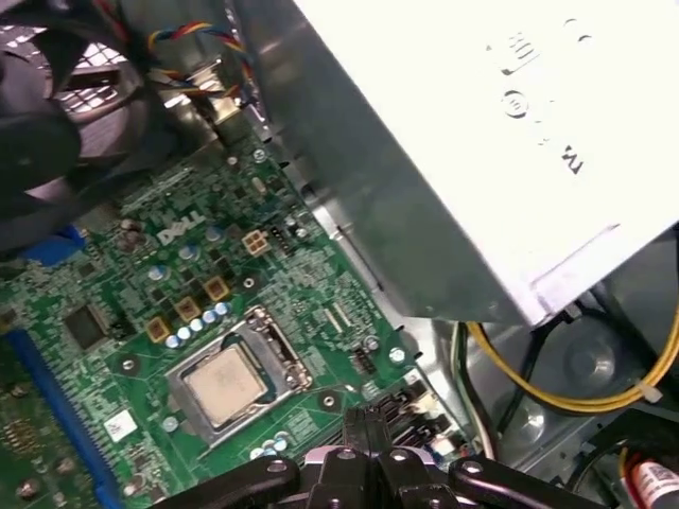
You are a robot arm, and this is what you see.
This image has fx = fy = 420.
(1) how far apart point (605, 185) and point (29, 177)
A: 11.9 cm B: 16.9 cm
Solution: B
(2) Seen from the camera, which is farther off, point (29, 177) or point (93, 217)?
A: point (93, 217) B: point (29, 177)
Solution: A
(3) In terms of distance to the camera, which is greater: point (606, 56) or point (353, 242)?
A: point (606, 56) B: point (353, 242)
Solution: B
